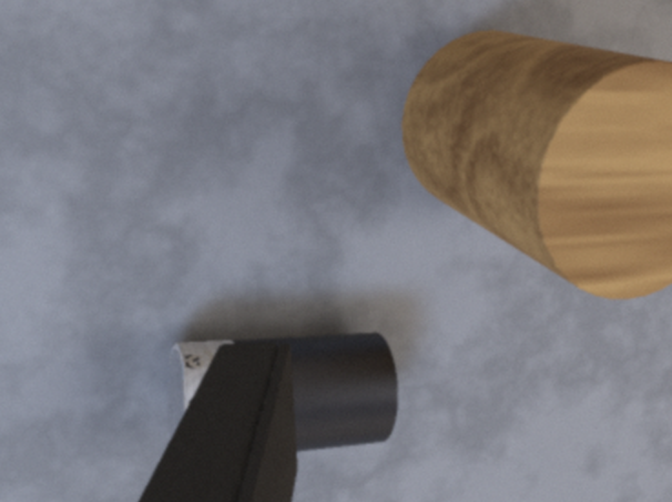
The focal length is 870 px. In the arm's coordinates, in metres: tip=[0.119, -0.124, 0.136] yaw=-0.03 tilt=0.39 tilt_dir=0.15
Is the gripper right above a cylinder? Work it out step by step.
Cylinder: pixel (576, 155)
Spot straight below the gripper: (292, 149)
Offset right in the image ≈ 0.045 m
Offset up in the image ≈ 0.011 m
Image right, in the arm's axes = (cos(yaw), sin(yaw)) = (cos(-0.03), sin(-0.03)) = (1.000, -0.030)
Image up, in the arm's axes = (-sin(yaw), cos(yaw)) = (0.030, 1.000)
Move = offset right × image right + offset up × image up = 0.045 × (1.000, -0.030) + 0.011 × (0.030, 1.000) = (0.045, 0.010) m
Target = tip + move = (0.119, -0.124) + (0.045, 0.010) = (0.164, -0.114) m
Distance to move = √(0.045² + 0.010²) = 0.046 m
Lined up (within 0.02 m)? 0.046 ≥ 0.02, so no
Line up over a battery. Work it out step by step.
Battery: pixel (325, 386)
Spot straight below the gripper: (292, 149)
Offset right in the image ≈ -0.002 m
Offset up in the image ≈ -0.062 m
Image right, in the arm's axes = (cos(yaw), sin(yaw)) = (cos(-0.03), sin(-0.03)) = (1.000, -0.030)
Image up, in the arm's axes = (-sin(yaw), cos(yaw)) = (0.030, 1.000)
Move = offset right × image right + offset up × image up = -0.002 × (1.000, -0.030) + (-0.062) × (0.030, 1.000) = (-0.004, -0.062) m
Target = tip + move = (0.119, -0.124) + (-0.004, -0.062) = (0.115, -0.186) m
Distance to move = √((-0.004)² + (-0.062)²) = 0.062 m
Lined up before moving (within 0.02 m)? 0.062 ≥ 0.02, so no
